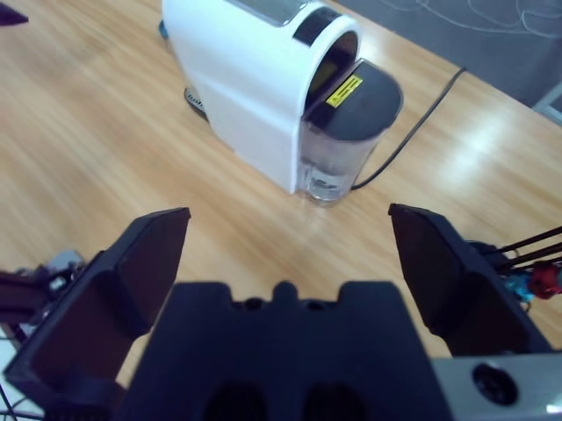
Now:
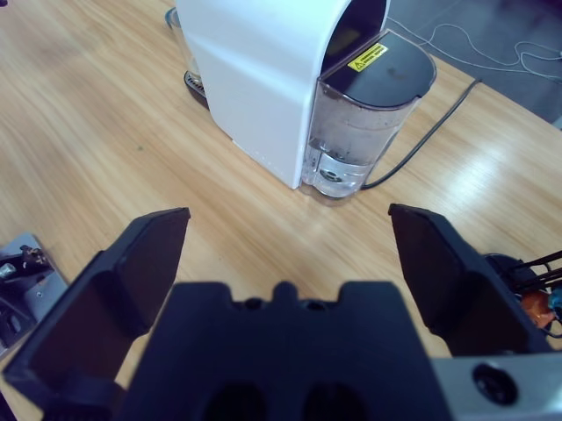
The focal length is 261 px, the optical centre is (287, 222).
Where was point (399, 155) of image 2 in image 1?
[385, 154]
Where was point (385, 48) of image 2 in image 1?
[359, 80]
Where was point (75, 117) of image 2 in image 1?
[89, 138]
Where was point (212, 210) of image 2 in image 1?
[221, 217]
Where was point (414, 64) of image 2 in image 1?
[385, 93]
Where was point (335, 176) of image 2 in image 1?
[326, 184]
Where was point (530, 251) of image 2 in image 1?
[506, 237]
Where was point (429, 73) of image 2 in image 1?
[397, 102]
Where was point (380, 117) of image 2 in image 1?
[355, 147]
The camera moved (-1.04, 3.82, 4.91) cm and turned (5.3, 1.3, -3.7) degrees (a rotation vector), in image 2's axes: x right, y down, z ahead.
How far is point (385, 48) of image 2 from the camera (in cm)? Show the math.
In image 1: (359, 80)
Lens distortion: small
With the camera's turn undone = (359, 80) rotated by (-5.3, -1.3, 3.7) degrees = (358, 115)
Shift in y = 115 − 48 = 67 px
Pixels from centre = 115 − 222 = -107 px
Depth = (focal length × move down − pixels from centre × move ahead) ÷ shift = (261 × 3.82 − (-107) × 4.91) ÷ 67 = (997.02 − (-525.37)) ÷ 67 = 1522.39 ÷ 67 = 22.7 cm
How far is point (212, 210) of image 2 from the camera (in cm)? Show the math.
In image 1: (221, 217)
Lens distortion: small
With the camera's turn undone = (221, 217) rotated by (-5.3, -1.3, 3.7) degrees = (214, 237)
Shift in y = 237 − 210 = 27 px
Pixels from centre = 237 − 222 = 15 px
Depth = (focal length × move down − pixels from centre × move ahead) ÷ shift = (261 × 3.82 − 15 × 4.91) ÷ 27 = (997.02 − 73.65) ÷ 27 = 923.37 ÷ 27 = 34.2 cm
